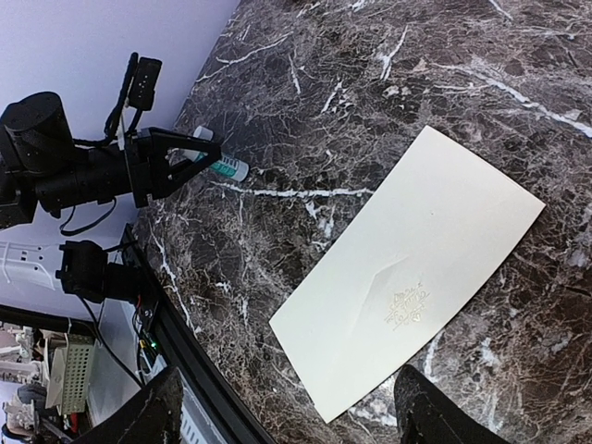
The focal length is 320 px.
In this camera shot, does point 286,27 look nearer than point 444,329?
No

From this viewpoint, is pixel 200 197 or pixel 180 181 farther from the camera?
pixel 200 197

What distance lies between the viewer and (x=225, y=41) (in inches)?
22.26

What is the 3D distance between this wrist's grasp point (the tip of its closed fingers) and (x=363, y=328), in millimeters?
136

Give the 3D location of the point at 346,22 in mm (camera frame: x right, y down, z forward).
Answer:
(70, -238, 322)

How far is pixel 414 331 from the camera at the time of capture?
190 mm

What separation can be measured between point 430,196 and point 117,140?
28.2cm

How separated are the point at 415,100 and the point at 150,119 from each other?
0.548 metres

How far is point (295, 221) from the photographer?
0.298 m

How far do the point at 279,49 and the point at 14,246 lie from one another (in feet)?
1.649

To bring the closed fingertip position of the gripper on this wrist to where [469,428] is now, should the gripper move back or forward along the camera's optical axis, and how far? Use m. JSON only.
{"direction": "back", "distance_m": 0.039}

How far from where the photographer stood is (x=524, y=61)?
0.172 m

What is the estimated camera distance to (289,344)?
0.854 ft

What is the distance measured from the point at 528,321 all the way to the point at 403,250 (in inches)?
3.91

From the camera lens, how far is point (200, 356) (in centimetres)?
34.8

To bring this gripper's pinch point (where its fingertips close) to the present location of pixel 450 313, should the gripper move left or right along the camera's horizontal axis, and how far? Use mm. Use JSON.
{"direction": "right", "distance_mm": 103}

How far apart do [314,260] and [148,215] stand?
1.409 feet

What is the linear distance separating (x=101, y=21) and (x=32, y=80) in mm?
182

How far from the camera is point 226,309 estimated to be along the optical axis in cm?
33.7

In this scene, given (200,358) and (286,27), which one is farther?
(286,27)

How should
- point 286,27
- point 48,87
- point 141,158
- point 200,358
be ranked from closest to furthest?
1. point 141,158
2. point 200,358
3. point 286,27
4. point 48,87

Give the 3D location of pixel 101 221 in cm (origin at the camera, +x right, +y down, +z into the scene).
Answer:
(-42.4, -0.2, 63.8)

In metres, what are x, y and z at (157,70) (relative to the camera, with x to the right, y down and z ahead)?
(-0.127, -0.148, 0.268)

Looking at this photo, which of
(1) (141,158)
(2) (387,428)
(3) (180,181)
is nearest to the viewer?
(2) (387,428)

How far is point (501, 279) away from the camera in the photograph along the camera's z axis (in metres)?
0.162

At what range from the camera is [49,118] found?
0.662ft

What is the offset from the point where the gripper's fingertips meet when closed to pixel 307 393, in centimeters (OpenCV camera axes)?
(1.6, 9.0, 14.3)
